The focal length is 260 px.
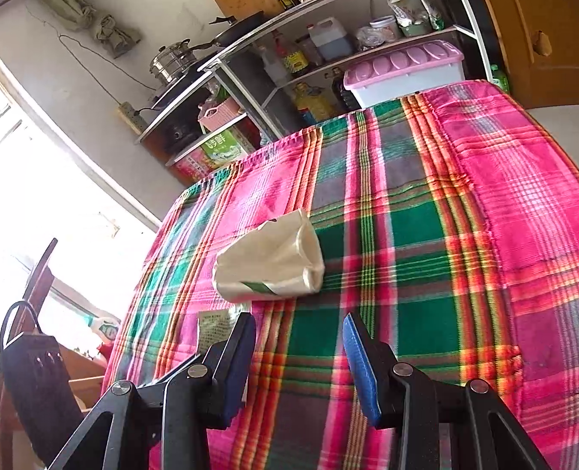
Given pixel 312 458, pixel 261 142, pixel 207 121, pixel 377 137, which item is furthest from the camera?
pixel 261 142

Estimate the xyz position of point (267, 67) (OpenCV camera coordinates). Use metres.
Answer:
(-0.120, -0.865, 1.157)

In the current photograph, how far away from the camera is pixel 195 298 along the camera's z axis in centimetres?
26.9

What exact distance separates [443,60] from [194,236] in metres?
1.046

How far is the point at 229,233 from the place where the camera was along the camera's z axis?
309 mm

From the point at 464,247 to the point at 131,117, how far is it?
1.624 metres

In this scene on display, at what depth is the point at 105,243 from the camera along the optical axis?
3025mm

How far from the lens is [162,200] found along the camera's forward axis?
4.790ft

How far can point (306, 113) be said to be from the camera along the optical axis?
136.6 centimetres

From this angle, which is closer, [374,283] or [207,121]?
[374,283]

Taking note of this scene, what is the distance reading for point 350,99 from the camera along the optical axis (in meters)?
1.224

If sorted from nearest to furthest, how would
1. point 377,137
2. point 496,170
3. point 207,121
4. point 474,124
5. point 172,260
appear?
point 496,170 < point 474,124 < point 377,137 < point 172,260 < point 207,121

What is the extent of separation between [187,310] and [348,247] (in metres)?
0.186

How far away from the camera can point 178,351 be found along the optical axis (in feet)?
0.768

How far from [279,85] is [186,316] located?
1327 millimetres

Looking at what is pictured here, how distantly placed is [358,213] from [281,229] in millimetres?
64

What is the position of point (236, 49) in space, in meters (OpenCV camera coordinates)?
(-0.247, -0.859, 0.981)

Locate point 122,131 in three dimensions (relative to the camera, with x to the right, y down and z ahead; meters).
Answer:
(-0.953, -0.612, 1.204)

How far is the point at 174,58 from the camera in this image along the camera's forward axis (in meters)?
1.035

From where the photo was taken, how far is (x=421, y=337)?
4.95 inches

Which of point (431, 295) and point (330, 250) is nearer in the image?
point (431, 295)

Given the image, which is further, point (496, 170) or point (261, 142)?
point (261, 142)

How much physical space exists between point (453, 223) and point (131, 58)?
197.0 centimetres
